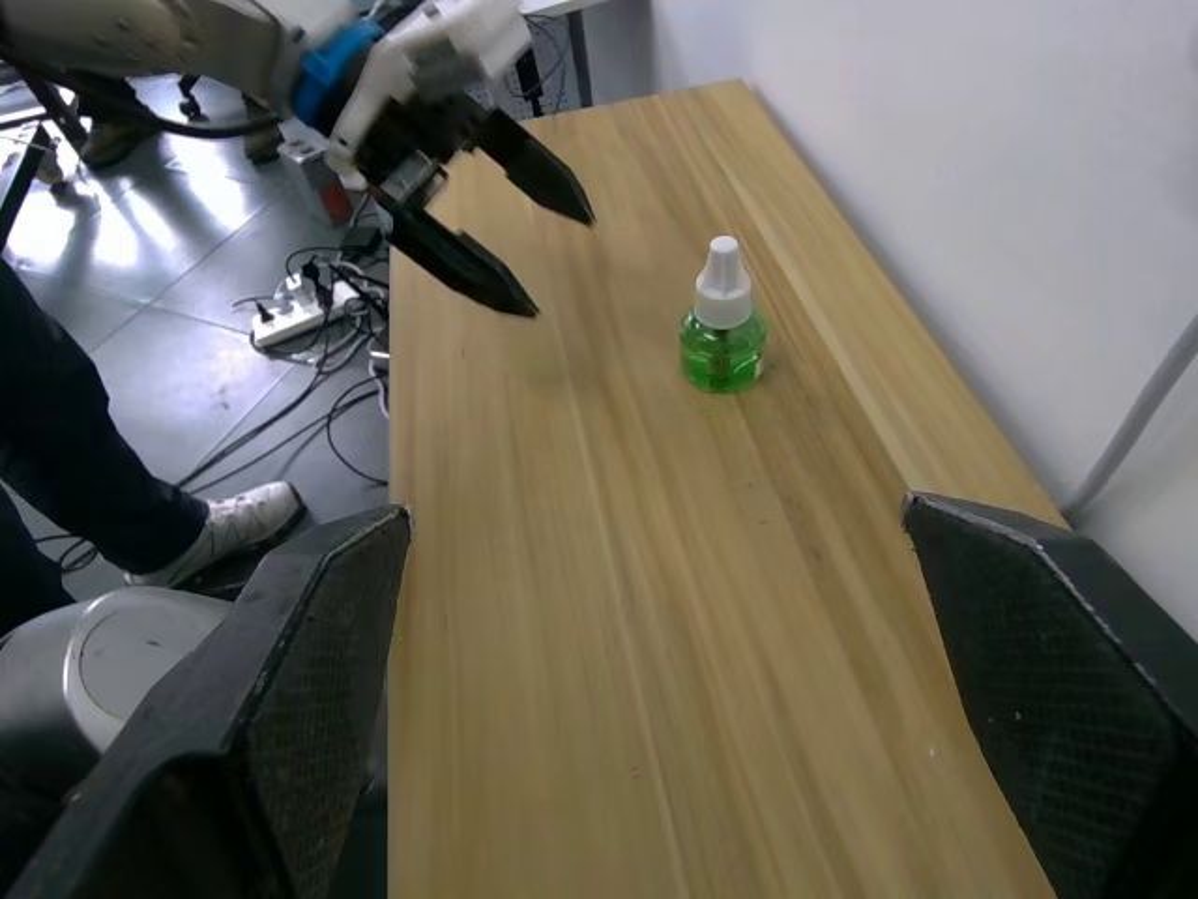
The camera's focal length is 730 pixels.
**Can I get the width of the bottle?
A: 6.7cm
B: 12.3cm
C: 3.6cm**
C

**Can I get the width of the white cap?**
2.5cm.

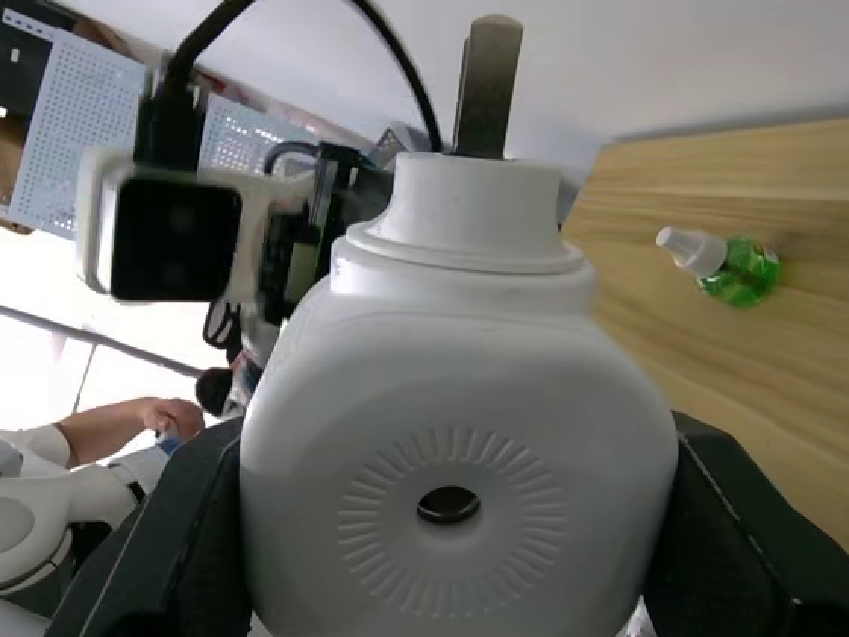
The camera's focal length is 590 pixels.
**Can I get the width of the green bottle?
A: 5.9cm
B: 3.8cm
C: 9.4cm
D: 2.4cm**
B

